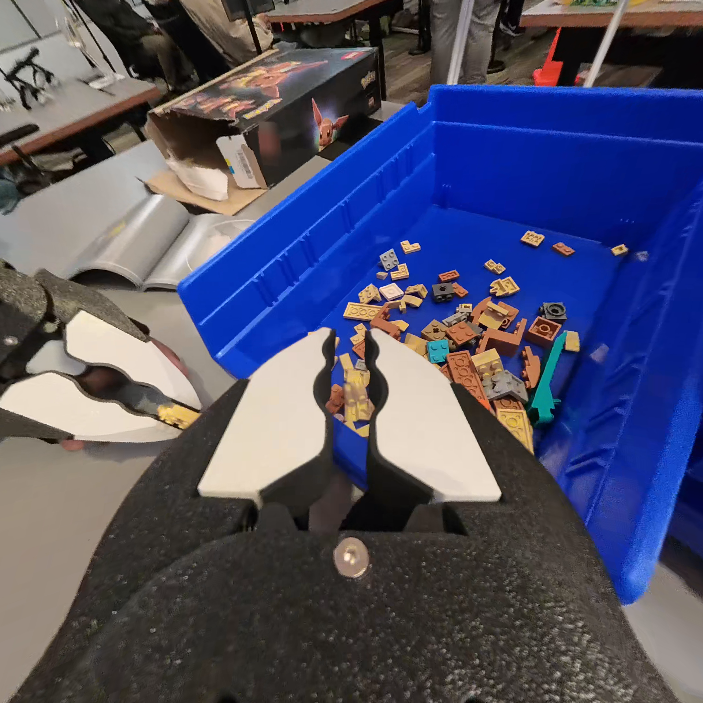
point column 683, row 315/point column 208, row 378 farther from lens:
Point column 208, row 378.
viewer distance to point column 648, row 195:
9 inches.
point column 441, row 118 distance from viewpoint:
11 inches.
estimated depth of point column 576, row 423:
6 inches.
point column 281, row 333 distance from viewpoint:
9 inches.
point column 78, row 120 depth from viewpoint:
51 inches.
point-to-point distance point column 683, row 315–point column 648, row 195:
7 inches.
